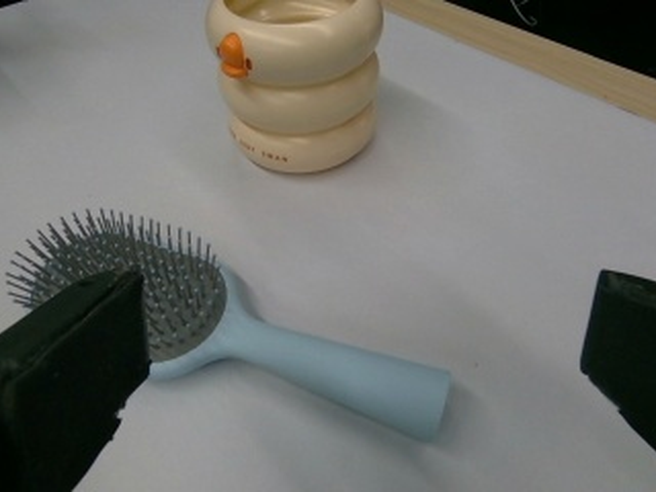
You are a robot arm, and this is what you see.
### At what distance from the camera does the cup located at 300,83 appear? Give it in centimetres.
approximately 24.4 cm

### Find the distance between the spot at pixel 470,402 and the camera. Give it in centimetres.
approximately 20.6 cm

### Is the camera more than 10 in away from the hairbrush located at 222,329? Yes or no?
no

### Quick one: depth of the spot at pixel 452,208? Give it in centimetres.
approximately 28.1 cm

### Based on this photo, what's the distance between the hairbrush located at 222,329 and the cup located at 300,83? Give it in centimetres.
approximately 13.8 cm

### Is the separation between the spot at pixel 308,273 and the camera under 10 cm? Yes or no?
no

